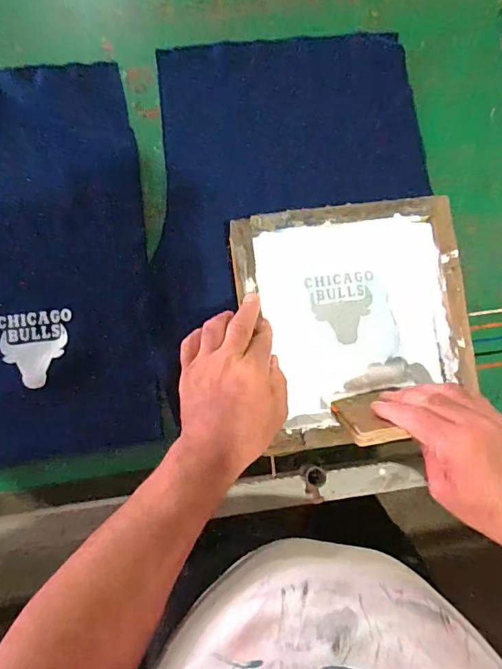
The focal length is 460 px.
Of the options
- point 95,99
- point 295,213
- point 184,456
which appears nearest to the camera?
point 184,456

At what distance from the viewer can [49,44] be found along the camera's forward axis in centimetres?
58.4

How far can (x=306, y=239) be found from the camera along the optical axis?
1.843 feet

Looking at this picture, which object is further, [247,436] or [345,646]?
[247,436]

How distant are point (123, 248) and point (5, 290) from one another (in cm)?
13.9

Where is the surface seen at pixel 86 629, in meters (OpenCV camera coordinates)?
(-0.123, 0.221, 0.332)

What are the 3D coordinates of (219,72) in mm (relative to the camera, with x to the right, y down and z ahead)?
(-40, -324, 591)

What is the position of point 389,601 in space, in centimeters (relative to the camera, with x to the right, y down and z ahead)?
(10.3, 20.0, 33.9)

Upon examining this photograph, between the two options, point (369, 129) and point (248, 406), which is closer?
point (248, 406)

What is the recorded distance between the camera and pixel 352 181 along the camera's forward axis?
1.922 ft

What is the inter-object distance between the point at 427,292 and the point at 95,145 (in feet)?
1.41

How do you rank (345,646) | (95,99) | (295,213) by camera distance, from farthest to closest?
(95,99) → (295,213) → (345,646)

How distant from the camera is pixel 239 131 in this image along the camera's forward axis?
22.91 inches

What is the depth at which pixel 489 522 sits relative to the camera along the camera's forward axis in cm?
35.9

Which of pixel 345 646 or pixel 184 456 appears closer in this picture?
pixel 345 646

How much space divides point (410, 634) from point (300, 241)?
1.336ft

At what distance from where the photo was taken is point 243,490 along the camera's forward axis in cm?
48.8

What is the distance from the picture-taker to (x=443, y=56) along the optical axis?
2.037ft

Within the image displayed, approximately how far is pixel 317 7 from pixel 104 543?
67.6cm

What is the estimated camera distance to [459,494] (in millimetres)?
369

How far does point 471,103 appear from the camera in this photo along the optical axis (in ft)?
1.99

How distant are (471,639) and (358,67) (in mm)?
619

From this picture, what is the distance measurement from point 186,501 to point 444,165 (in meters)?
0.49
